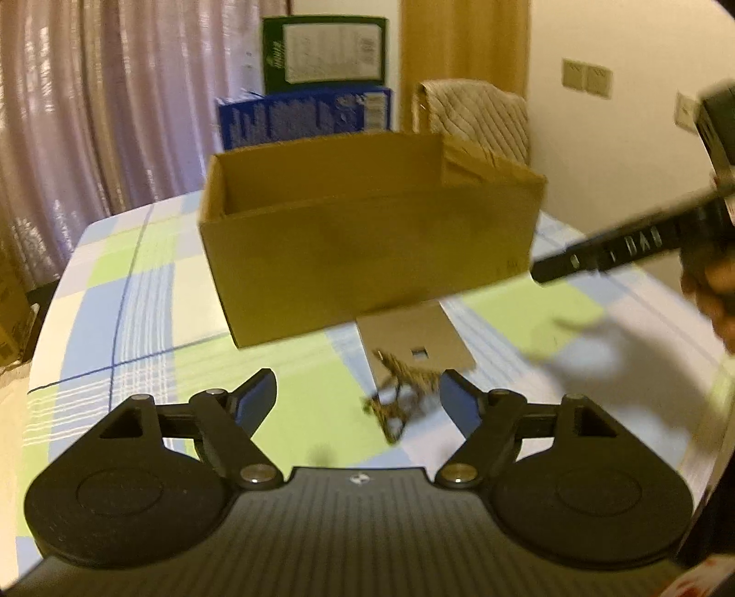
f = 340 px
### In terms of distance to the camera, which is greater: the spot at pixel column 356, row 79 or the open cardboard box at column 368, row 248?
A. the open cardboard box at column 368, row 248
B. the spot at pixel column 356, row 79
B.

### When you look at this photo, can you tell me which of the two, the spot at pixel column 609, row 154 or the spot at pixel column 373, row 441, is positioned farther away from the camera that took it?
A. the spot at pixel column 609, row 154
B. the spot at pixel column 373, row 441
A.

### Estimate the distance that separates the open cardboard box at column 368, row 248 and the spot at pixel column 609, row 154.
A. 145 cm
B. 91 cm
B.

### Now determine: the spot at pixel column 347, row 407 or the spot at pixel column 139, row 403, which is farther from the camera?
A. the spot at pixel column 347, row 407
B. the spot at pixel column 139, row 403
A.

### What's the camera depth reading for the spot at pixel column 108, row 272?
A. 41 cm
B. 22 cm
A.

### Could you check if the spot at pixel column 239, row 435 is closer to the camera than 20 cm?
A. Yes
B. No
A.

### Now find how far the spot at pixel column 239, row 435 is from the spot at pixel column 139, row 403. Give it in cm. Roughly is fine.
3 cm

